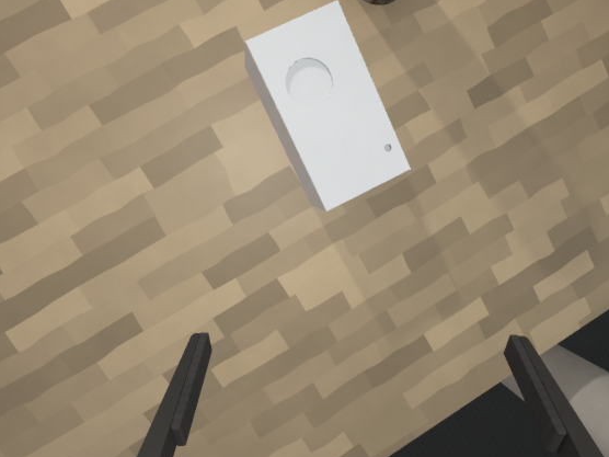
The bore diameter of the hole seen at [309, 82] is 3.2 centimeters.
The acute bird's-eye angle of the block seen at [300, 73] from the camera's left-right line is 64°.
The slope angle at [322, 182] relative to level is 0°.
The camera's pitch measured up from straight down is 11°.
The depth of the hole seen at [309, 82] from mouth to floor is 0.3 centimeters.
